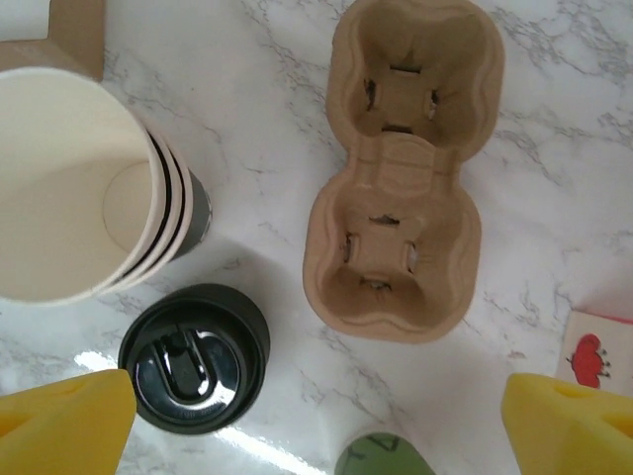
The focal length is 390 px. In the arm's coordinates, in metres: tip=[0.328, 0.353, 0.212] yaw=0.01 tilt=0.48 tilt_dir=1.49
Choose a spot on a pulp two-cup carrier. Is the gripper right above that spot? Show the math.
Pulp two-cup carrier: at (401, 168)
Spot straight below the gripper: (307, 303)
Offset right in the picture ≈ 0.054 m
Offset up in the picture ≈ 0.086 m
Picture right, in the arm's axes = (cos(yaw), sin(yaw)) = (cos(0.01), sin(0.01)) = (1.000, 0.010)
Picture up, in the arm's axes = (-sin(yaw), cos(yaw)) = (-0.010, 1.000)
Move = offset right * picture right + offset up * picture up = 0.054 * (1.000, 0.010) + 0.086 * (-0.010, 1.000) = (0.053, 0.087) m
New position = tip + move = (0.328, 0.353) + (0.053, 0.087) = (0.381, 0.440) m
Distance to move = sqrt(0.053^2 + 0.087^2) = 0.102 m
Lined up (within 0.02 m)? 0.102 >= 0.02, so no
